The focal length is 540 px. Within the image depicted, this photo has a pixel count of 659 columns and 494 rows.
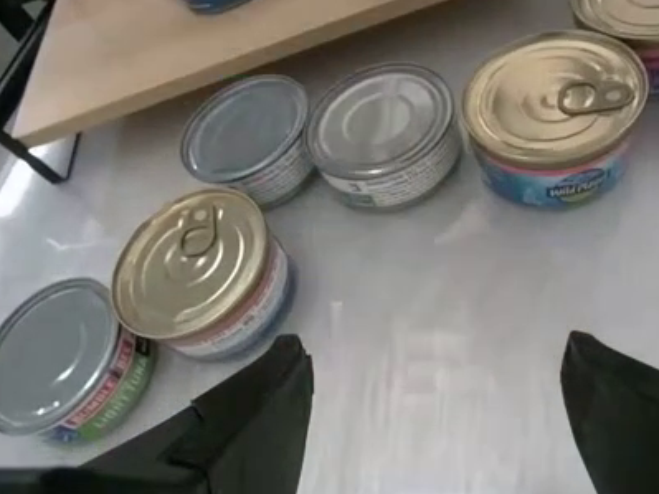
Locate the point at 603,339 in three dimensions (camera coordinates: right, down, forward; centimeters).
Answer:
(12.4, 4.2, 22.7)

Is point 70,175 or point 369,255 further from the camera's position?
point 70,175

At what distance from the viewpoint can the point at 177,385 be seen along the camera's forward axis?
299 millimetres

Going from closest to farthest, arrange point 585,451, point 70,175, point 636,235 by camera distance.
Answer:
point 585,451
point 636,235
point 70,175

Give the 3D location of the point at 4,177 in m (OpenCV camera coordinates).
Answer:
(-0.267, -0.057, 0.473)

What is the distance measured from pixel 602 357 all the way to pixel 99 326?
0.271 m

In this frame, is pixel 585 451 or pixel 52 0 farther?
pixel 52 0

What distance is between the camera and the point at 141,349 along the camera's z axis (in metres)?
0.300

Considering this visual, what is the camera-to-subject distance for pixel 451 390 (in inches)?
9.50

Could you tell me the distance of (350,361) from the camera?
0.881 ft

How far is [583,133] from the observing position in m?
0.235

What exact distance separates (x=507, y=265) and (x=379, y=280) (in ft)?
0.224

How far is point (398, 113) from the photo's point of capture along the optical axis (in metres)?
0.302

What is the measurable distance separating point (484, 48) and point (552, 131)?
139mm

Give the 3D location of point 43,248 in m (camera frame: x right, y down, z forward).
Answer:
(-0.203, 0.002, 0.404)

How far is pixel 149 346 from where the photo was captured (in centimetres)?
30.8

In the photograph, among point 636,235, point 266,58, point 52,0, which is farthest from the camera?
point 52,0

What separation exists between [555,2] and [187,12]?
263 millimetres

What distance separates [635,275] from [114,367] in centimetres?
26.0

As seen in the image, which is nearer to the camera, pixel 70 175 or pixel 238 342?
pixel 238 342

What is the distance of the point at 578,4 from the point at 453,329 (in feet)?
0.613

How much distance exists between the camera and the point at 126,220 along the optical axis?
0.389 meters

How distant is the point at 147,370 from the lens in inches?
11.96
